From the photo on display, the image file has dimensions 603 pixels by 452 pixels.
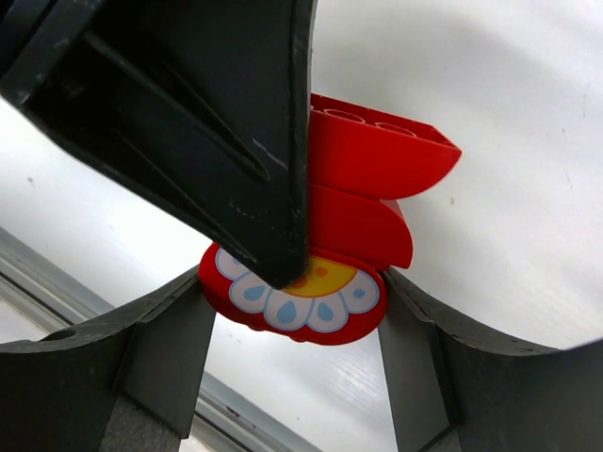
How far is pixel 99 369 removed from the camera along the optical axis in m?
0.066

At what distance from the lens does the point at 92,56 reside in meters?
0.074

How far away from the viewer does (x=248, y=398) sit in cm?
26.5

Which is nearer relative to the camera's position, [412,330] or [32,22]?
[32,22]

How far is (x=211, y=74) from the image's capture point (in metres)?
0.078

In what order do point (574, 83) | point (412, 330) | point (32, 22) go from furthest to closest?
point (574, 83) → point (412, 330) → point (32, 22)

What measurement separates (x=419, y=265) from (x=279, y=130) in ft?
0.607

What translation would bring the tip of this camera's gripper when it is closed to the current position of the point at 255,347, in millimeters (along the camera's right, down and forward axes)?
(-33, 69, 113)

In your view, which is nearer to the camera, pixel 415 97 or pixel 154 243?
pixel 415 97

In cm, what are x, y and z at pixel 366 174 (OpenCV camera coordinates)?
(1.5, -1.3, 10.2)

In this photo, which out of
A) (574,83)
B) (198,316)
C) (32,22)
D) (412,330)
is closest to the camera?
(32,22)

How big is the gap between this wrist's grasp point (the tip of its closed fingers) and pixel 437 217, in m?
0.131

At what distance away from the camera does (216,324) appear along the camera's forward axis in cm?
26.6

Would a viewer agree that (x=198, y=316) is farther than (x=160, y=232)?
No

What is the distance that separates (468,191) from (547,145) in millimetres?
56

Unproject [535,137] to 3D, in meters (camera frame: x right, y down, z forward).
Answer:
(0.143, -0.054, 0.233)

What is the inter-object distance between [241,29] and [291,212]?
0.146 feet

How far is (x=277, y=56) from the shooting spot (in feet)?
0.255

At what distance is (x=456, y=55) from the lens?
0.236 m

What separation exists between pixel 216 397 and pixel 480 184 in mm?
237

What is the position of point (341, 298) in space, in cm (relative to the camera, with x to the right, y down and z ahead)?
(1.0, 2.4, 11.8)

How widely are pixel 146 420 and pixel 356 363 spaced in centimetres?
18.9

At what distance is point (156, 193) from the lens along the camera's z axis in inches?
3.41

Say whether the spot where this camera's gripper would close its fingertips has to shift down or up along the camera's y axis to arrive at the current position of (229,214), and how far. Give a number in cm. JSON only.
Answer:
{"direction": "up", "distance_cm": 2.1}

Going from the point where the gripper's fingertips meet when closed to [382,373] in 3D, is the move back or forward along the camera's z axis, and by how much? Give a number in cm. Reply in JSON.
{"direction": "forward", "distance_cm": 10.3}

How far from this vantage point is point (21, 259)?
0.930ft

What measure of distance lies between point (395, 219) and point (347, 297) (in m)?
0.029
